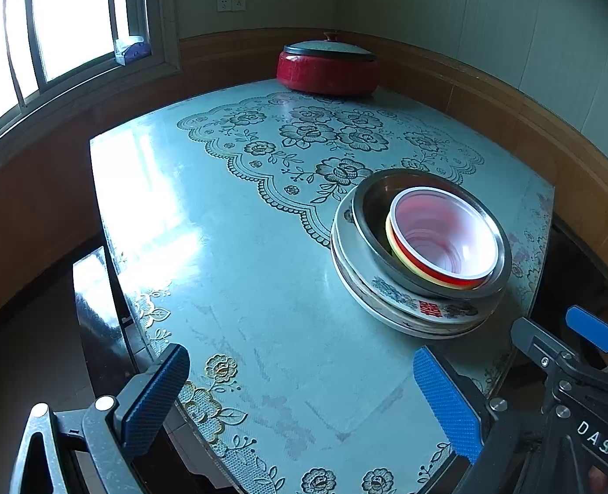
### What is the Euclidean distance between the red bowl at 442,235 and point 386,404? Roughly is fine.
7 in

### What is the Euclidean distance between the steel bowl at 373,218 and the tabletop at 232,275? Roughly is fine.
6 in

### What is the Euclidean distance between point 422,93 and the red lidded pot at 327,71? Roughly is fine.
40 in

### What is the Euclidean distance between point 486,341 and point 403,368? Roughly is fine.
4 in

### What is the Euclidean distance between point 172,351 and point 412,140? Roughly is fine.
24 in

